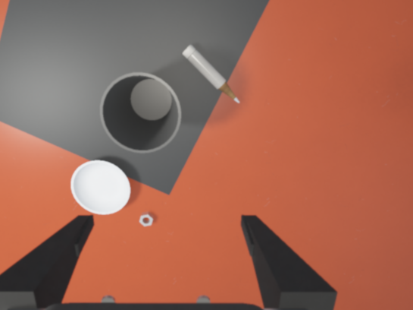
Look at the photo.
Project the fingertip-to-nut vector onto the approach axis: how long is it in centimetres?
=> Around 25.7 cm
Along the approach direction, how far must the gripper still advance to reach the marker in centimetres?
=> Around 24.7 cm
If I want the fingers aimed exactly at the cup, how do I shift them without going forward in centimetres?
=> Left: 5.1 cm / up: 0.7 cm
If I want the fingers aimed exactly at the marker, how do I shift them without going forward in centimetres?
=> Right: 4.2 cm / up: 6.4 cm
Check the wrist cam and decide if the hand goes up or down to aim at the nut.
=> Down
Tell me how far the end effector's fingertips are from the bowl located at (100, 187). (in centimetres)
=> Around 30.7 cm
